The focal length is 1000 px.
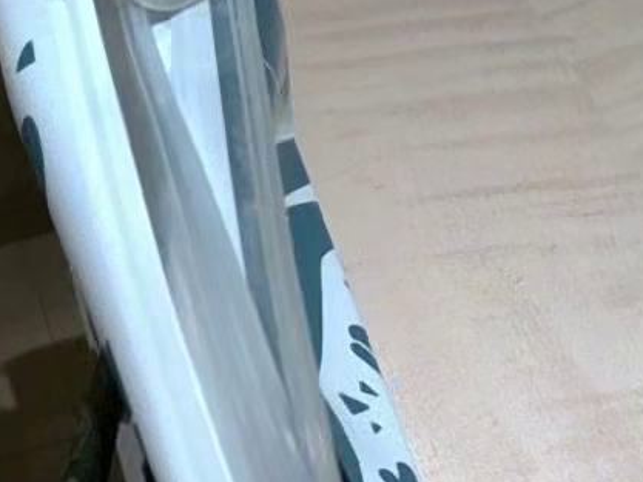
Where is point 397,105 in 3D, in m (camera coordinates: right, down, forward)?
(0.020, -0.039, 0.307)

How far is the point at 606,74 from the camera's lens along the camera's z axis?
0.324m

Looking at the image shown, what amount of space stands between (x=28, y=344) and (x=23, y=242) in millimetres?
130

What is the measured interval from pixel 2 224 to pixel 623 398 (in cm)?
94.9

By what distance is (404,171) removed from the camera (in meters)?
0.294

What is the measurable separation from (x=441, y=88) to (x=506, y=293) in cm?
6.9

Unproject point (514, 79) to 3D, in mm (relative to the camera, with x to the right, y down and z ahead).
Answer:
(54, -47, 318)

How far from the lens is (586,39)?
0.331m

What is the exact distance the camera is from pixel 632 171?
30.6cm

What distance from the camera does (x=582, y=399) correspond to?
264 millimetres

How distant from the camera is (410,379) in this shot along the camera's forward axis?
25.9cm

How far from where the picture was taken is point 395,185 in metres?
0.291

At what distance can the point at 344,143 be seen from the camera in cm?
29.7

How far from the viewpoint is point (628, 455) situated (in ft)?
0.848

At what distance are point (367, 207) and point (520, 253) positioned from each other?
0.137 ft

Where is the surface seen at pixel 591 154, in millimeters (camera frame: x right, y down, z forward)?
(73, -23, 307)
